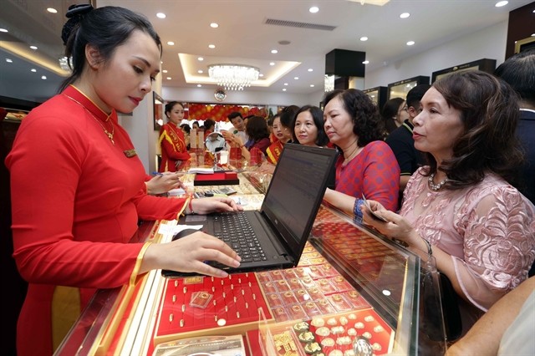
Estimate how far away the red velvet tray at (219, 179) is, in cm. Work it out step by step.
Endpoints: (193, 179), (238, 178)
Physical size ≈ 34.5 cm
Size in pixels = sqrt((238 - 193)^2 + (179 - 178)^2) = 45 px
Focal length ≈ 290 px
Distance from the camera = focal length * physical size / size in pixels = 290 * 34.5 / 45 = 222.3 cm
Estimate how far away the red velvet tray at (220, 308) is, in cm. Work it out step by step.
Endpoints: (155, 331), (271, 313)
Physical size ≈ 26.5 cm
Size in pixels = sqrt((271 - 155)^2 + (331 - 313)^2) = 117 px
Distance from the camera = focal length * physical size / size in pixels = 290 * 26.5 / 117 = 65.7 cm
